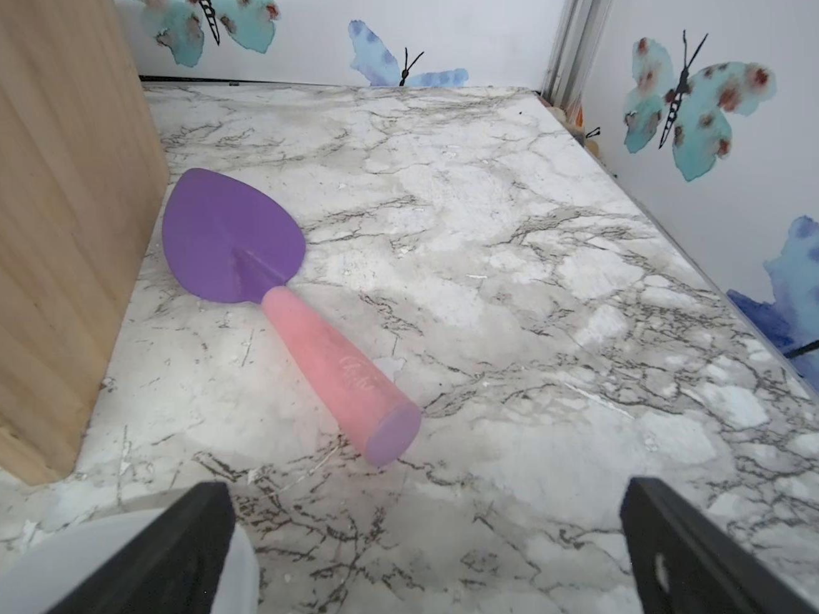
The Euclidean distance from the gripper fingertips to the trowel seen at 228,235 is 20.1 cm.
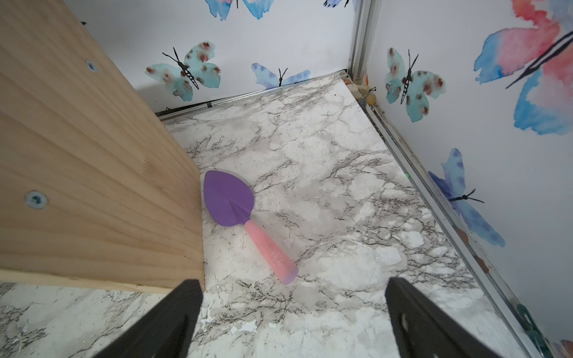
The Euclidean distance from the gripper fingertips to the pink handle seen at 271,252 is 17.0 cm.
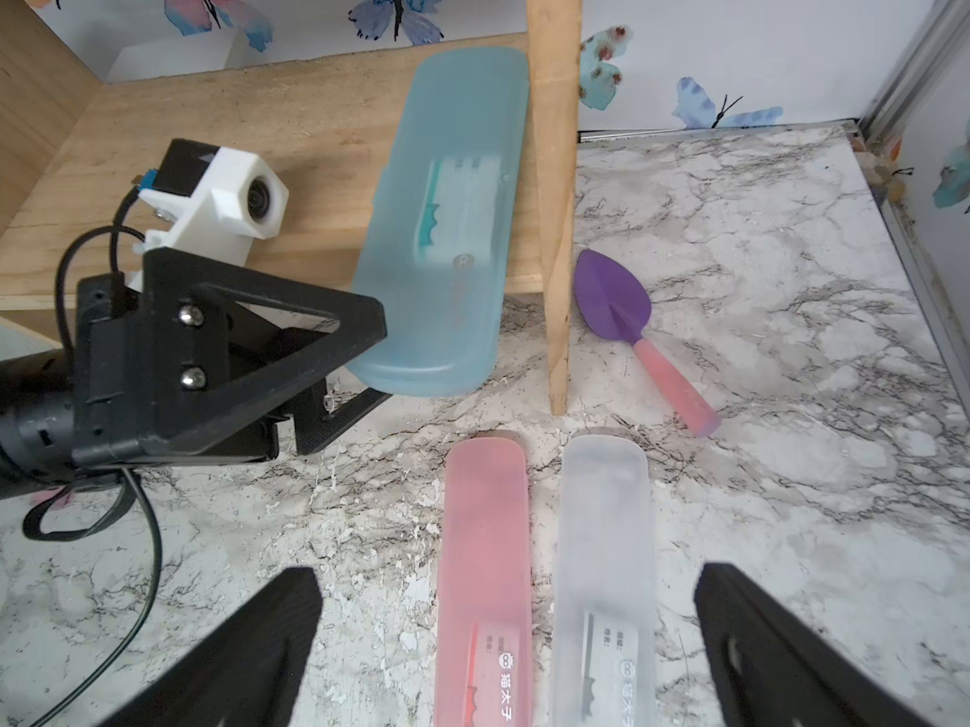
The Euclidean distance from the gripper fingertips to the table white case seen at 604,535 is 27.2 cm.
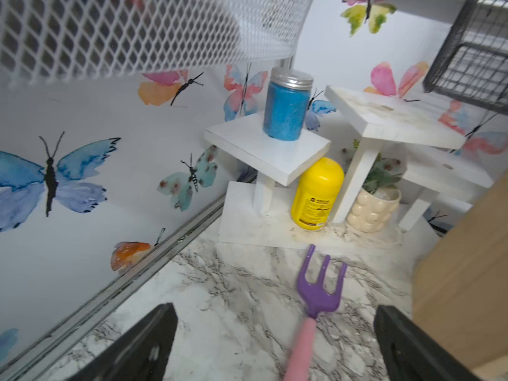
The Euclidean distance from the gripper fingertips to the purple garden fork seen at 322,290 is 26.2 cm.
